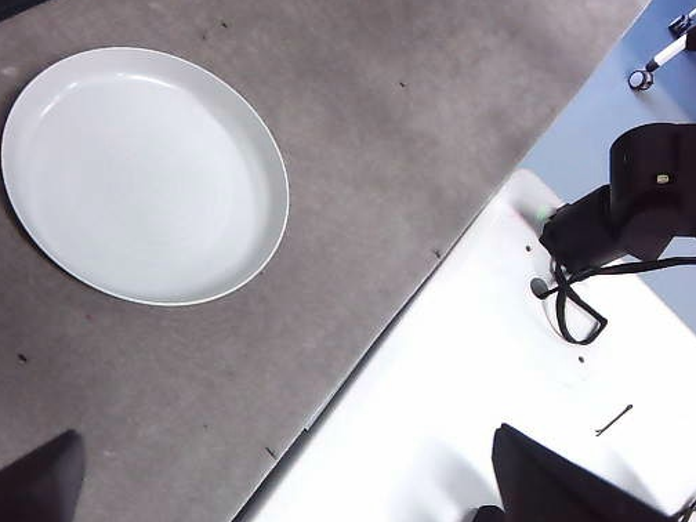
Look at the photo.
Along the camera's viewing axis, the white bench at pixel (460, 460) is forty-six centimetres out.
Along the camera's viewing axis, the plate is forty-two centimetres out.
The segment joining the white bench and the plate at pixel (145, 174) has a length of thirty centimetres.
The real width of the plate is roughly nineteen centimetres.
